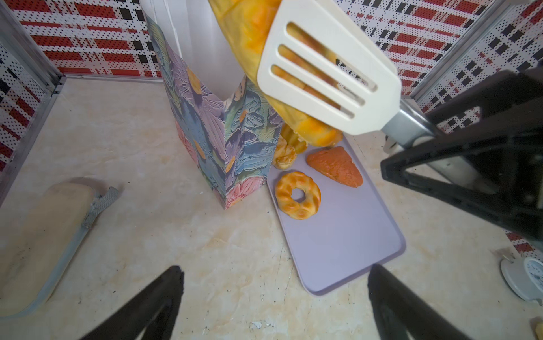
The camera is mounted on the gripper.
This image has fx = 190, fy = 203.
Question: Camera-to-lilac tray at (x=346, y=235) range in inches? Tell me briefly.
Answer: I'd say 16.6 in.

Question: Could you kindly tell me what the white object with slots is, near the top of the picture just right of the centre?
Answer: It is the head of a slotted spatula.

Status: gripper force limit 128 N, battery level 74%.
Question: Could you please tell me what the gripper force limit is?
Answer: 128 N

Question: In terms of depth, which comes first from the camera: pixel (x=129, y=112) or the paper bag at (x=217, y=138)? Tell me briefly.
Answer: Going with the paper bag at (x=217, y=138).

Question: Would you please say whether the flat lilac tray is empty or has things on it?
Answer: It has things on it.

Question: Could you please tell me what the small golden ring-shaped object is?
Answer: It looks like a ring-shaped pastry or doughnut.

